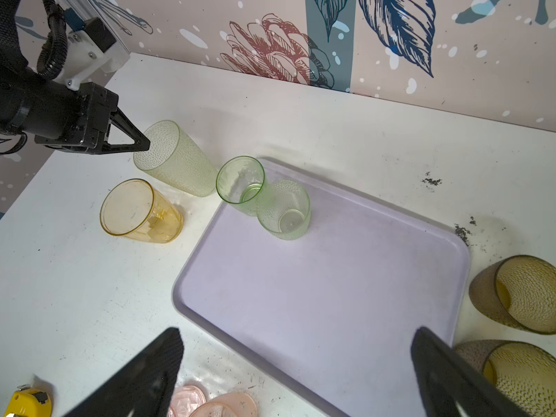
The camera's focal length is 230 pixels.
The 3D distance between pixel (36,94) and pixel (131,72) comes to 456 millimetres.
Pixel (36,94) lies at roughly 246 millimetres from the camera.
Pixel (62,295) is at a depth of 436 millimetres.
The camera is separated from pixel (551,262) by 287 millimetres.
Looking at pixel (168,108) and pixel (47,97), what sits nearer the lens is pixel (47,97).
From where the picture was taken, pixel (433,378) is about 77 millimetres away.
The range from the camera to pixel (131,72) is 621 millimetres.
